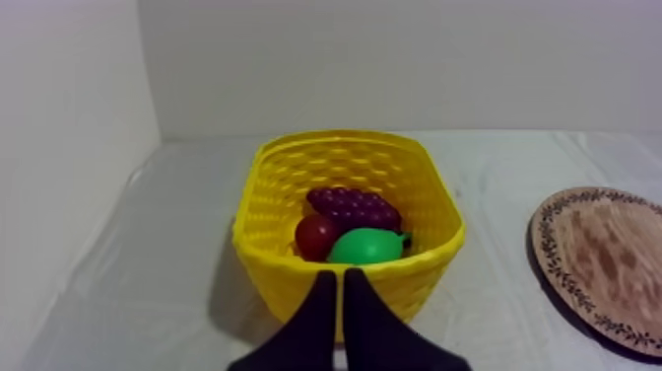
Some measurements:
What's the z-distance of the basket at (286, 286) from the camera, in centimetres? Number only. 26.7
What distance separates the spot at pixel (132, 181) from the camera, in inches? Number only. 23.0
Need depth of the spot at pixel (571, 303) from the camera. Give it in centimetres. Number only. 31.2
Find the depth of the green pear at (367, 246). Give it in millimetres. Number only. 349
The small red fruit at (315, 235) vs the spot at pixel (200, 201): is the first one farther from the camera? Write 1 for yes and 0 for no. 0
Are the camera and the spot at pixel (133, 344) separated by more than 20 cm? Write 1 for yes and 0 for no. 1
